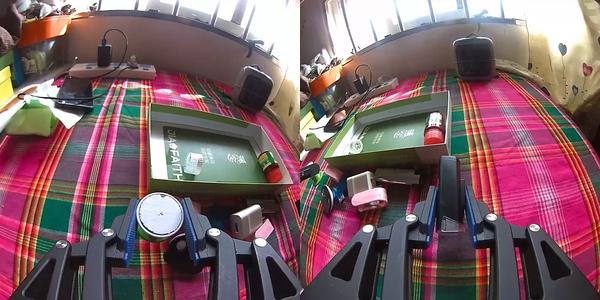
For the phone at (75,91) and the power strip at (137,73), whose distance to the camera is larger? The power strip.
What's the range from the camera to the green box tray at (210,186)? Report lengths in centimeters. 15.8 centimetres.
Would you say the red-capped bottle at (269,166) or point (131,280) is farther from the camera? The red-capped bottle at (269,166).
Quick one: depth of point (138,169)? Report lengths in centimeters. 20.0 centimetres.
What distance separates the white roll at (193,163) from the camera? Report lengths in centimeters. 18.5 centimetres.
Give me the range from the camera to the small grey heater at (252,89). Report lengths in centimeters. 36.1 centimetres.
